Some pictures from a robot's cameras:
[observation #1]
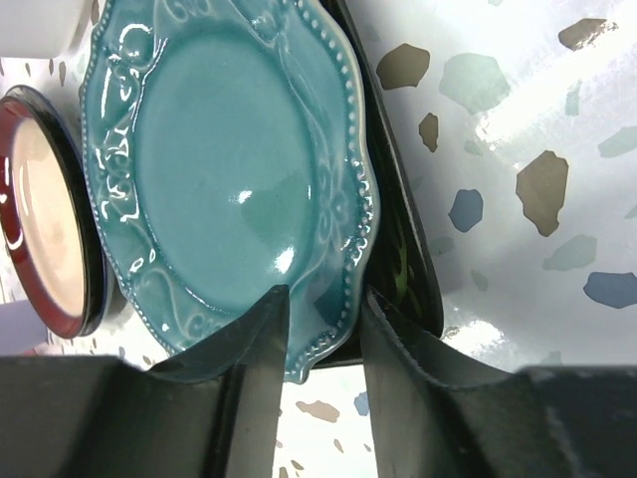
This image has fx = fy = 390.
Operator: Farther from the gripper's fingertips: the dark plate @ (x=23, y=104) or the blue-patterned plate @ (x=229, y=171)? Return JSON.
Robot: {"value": "dark plate"}
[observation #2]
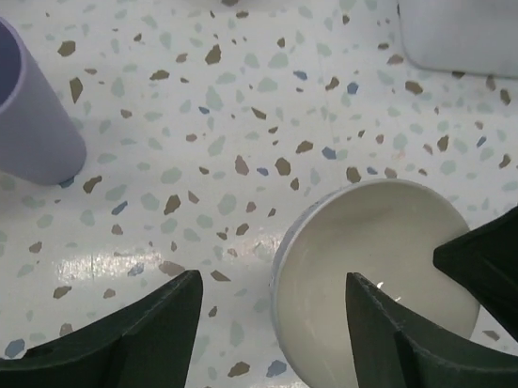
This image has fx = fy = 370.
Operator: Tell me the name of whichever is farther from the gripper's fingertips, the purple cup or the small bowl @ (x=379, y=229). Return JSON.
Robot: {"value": "purple cup"}
